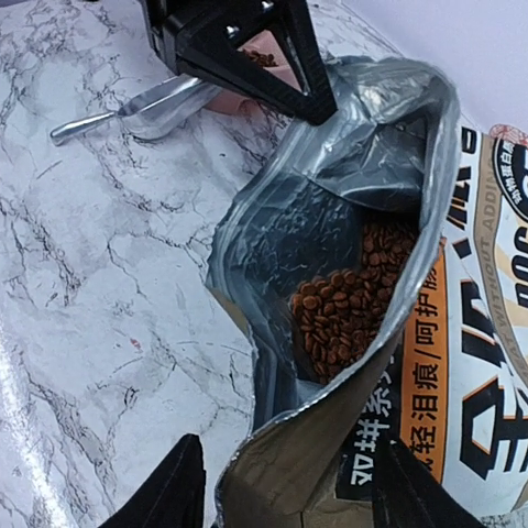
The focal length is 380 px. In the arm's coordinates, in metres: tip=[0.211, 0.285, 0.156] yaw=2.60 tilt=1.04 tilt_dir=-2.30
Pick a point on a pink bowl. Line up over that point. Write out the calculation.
Pink bowl: pixel (229, 103)
Spot straight below the gripper: (216, 462)
Offset right in the image: about -0.017 m (measured parallel to the ground, though from here the point appears right of the landing spot)
Offset up in the image: about 0.323 m
Image right, in the arm's axes = (cos(yaw), sin(yaw)) = (cos(2.60), sin(2.60)) = (-0.857, 0.516)
Image up, in the arm's axes = (-sin(yaw), cos(yaw)) = (-0.516, -0.857)
Move = offset right * image right + offset up * image up = -0.017 * (-0.857, 0.516) + 0.323 * (-0.516, -0.857) = (-0.152, -0.286) m
Goal = tip + move = (0.211, 0.285) + (-0.152, -0.286) = (0.059, -0.001) m
Length of the move = sqrt((-0.152)^2 + (-0.286)^2) = 0.324 m
Lined up before the move (within 0.02 m)? 0.324 >= 0.02, so no
